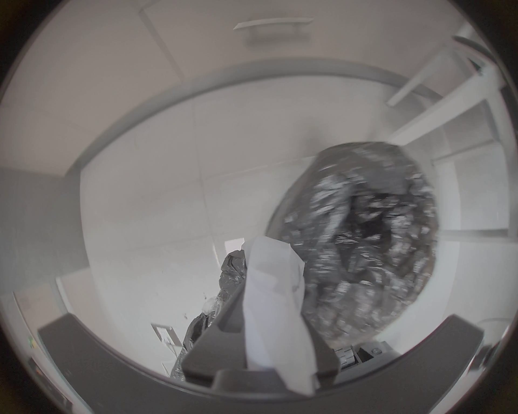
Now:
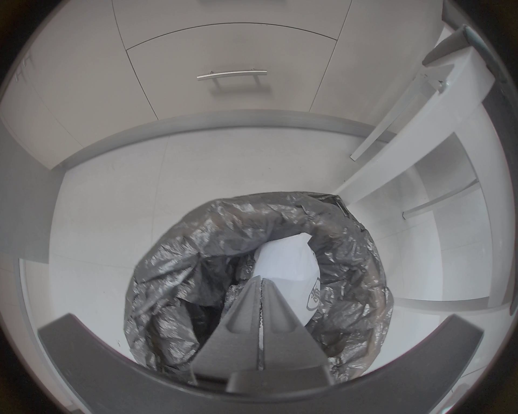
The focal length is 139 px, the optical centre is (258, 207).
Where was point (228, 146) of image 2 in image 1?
[265, 97]
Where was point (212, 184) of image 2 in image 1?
[259, 138]
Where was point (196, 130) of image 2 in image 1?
[223, 86]
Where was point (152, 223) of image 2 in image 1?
[202, 188]
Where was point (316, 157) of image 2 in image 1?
[354, 106]
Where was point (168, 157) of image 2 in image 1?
[201, 119]
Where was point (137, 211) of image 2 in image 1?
[182, 180]
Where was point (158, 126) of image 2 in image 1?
[180, 88]
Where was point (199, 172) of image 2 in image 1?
[241, 128]
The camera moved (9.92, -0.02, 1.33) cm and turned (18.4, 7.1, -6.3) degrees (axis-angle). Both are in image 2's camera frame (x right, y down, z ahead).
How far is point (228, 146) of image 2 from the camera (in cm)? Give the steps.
In image 1: (265, 97)
Lens distortion: too large to triangulate
Estimated depth ≈ 43.4 cm
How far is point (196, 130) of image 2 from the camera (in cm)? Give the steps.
In image 1: (223, 86)
Lens distortion: too large to triangulate
Estimated depth ≈ 44.9 cm
